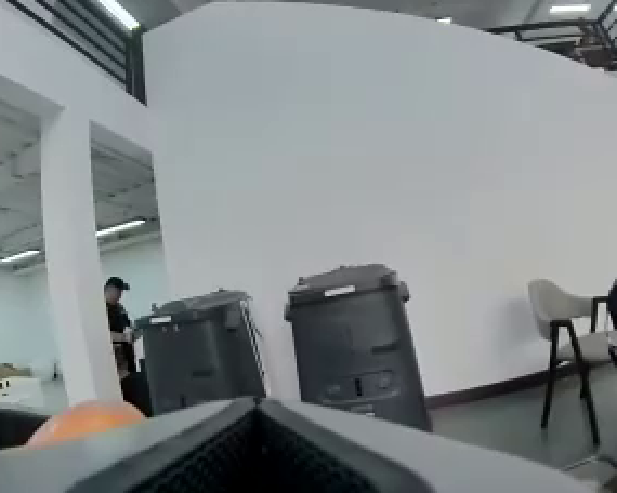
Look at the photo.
[INFO] lens-to-point x=161, y=169 distance: 7.9 feet
[INFO] camera range to point x=386, y=20: 7.3 feet
[INFO] distance from point x=386, y=20 to point x=297, y=37: 2.3 feet
[INFO] point x=174, y=182 depth (from camera): 7.8 feet
